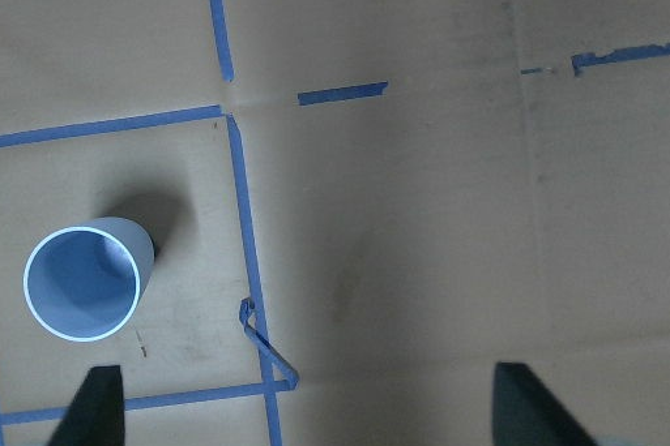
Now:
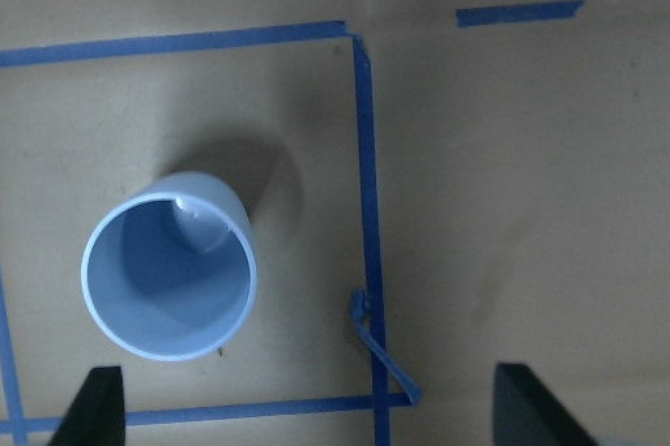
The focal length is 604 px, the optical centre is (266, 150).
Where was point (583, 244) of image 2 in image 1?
[407, 258]
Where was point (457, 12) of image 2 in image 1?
[299, 95]
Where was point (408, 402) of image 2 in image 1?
[289, 387]
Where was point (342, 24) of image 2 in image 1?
[218, 107]
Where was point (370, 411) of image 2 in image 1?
[261, 396]
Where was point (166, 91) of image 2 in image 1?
[96, 161]
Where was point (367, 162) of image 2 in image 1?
[243, 205]
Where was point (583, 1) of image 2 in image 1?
[387, 83]
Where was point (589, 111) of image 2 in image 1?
[399, 160]
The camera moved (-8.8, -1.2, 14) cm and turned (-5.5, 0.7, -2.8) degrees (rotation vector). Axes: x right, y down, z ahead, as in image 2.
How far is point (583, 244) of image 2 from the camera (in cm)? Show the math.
Match in image 1: (407, 258)
Lens distortion: small
Corrected for the turn = (407, 258) rotated by (5.5, -0.7, 2.8) degrees = (394, 205)
Disparity in x = 394 - 583 = -189 px
Pixels from centre = 394 - 266 = 128 px
Depth = (focal length * move right - pixels from centre * move ahead) / disparity = (604 * (-8.8) - 128 * 14) / (-189) = (-5315.2 - 1792) / (-189) = -7107.2 / (-189) = 37.6 cm
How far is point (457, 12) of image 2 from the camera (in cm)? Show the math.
Match in image 1: (299, 95)
Lens distortion: small
Corrected for the turn = (299, 95) rotated by (5.5, -0.7, 2.8) degrees = (296, 37)
Disparity in x = 296 - 457 = -161 px
Pixels from centre = 296 - 266 = 30 px
Depth = (focal length * move right - pixels from centre * move ahead) / disparity = (604 * (-8.8) - 30 * 14) / (-161) = (-5315.2 - 420) / (-161) = -5735.2 / (-161) = 35.6 cm
